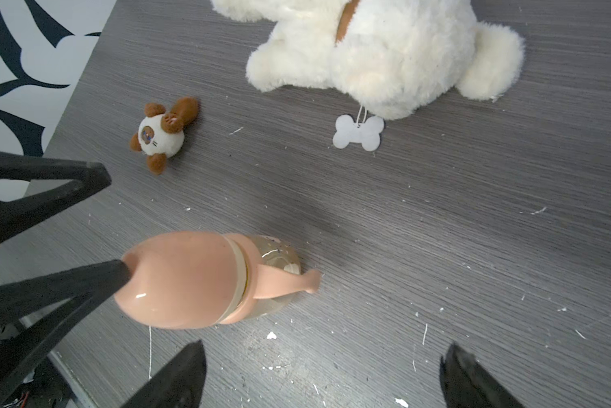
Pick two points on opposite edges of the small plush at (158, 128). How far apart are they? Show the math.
True size ~ 6.7 cm
Edge pixels: (142, 120), (183, 140)
Size in pixels = sqrt((183 - 142)**2 + (140 - 120)**2) = 46 px
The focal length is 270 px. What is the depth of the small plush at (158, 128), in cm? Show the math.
Depth = focal length * true size / size in pixels = 270 * 6.7 / 46 = 39.3 cm
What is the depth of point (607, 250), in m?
0.207
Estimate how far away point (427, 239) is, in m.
0.253
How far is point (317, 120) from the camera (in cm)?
32.6
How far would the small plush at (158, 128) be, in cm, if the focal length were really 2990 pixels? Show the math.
Depth = focal length * true size / size in pixels = 2990 * 6.7 / 46 = 435.5 cm
